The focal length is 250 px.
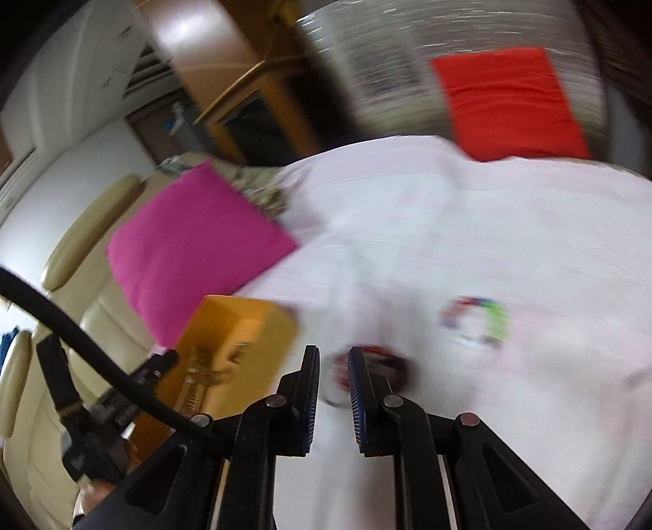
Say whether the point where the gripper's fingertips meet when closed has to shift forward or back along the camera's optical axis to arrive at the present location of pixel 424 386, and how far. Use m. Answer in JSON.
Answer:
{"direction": "forward", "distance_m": 0.078}

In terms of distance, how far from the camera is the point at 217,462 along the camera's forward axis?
0.054 m

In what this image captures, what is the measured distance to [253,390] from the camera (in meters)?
0.258

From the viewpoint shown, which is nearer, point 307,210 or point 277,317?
point 277,317

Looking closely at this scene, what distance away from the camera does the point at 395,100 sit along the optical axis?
683mm

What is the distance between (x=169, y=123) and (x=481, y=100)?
4.845 m

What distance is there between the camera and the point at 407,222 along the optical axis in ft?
1.256

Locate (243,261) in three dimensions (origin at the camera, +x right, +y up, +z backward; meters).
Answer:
(-0.170, 0.052, -0.469)

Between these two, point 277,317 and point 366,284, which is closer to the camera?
point 277,317

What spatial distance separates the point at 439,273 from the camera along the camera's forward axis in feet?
0.926

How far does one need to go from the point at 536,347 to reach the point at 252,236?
493 mm

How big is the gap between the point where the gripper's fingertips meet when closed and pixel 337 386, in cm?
13.5

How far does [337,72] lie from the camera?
25.75 inches

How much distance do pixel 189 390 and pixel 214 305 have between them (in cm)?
15.7

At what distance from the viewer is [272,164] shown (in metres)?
0.882

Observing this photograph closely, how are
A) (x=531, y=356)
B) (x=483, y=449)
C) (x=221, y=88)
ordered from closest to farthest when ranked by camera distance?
(x=483, y=449)
(x=531, y=356)
(x=221, y=88)

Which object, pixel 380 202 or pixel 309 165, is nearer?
pixel 380 202

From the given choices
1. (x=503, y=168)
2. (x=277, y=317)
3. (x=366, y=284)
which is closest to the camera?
(x=277, y=317)

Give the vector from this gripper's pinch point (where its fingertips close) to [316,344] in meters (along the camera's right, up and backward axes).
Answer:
(-0.018, -0.031, -0.165)

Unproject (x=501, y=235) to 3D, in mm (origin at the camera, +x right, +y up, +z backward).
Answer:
(229, 70, -272)

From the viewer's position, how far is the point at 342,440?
0.667ft

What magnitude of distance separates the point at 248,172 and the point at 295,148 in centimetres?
19.0

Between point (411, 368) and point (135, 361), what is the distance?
23.97 inches

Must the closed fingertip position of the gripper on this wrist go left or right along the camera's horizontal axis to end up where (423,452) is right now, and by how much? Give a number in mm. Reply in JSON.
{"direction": "right", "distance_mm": 23}

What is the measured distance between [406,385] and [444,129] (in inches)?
34.08

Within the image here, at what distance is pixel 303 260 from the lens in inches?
17.72

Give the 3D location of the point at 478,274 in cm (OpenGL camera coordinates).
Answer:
(17.0, 1.4, -25.1)
